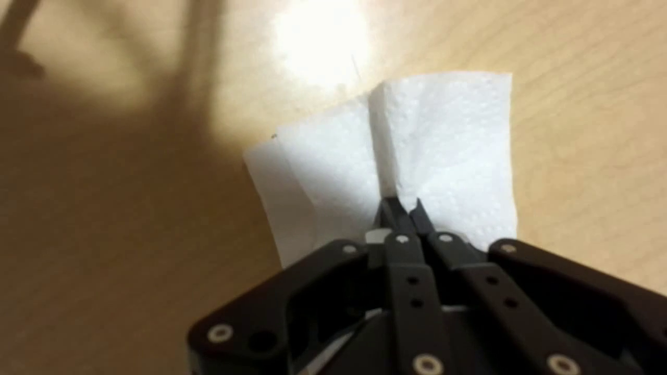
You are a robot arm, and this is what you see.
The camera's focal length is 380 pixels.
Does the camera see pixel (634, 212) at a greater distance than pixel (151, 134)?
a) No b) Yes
b) Yes
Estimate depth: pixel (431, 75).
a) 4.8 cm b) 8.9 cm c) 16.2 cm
c) 16.2 cm
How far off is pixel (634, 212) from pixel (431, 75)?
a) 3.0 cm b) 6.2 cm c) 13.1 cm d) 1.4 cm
c) 13.1 cm
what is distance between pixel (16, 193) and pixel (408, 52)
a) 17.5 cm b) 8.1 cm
a) 17.5 cm
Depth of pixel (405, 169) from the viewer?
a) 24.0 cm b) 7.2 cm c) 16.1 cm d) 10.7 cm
c) 16.1 cm
